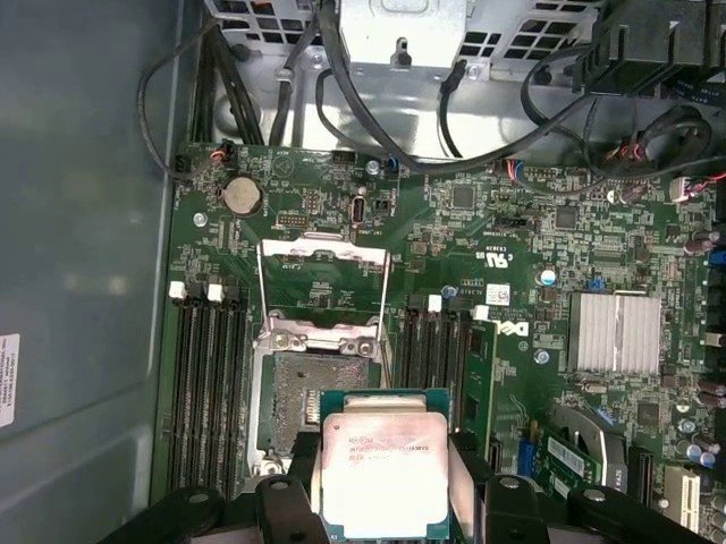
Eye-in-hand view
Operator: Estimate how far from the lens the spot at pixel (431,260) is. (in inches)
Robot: 9.9 inches
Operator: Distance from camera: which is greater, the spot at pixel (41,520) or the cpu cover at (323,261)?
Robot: The cpu cover at (323,261)
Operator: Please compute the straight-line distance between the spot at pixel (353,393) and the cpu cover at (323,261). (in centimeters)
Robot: 10.5 centimeters
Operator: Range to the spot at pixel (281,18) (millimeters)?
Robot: 236 millimeters
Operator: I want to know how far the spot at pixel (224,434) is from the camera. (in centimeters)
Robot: 24.6 centimeters
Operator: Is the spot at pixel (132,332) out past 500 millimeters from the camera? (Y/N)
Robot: N
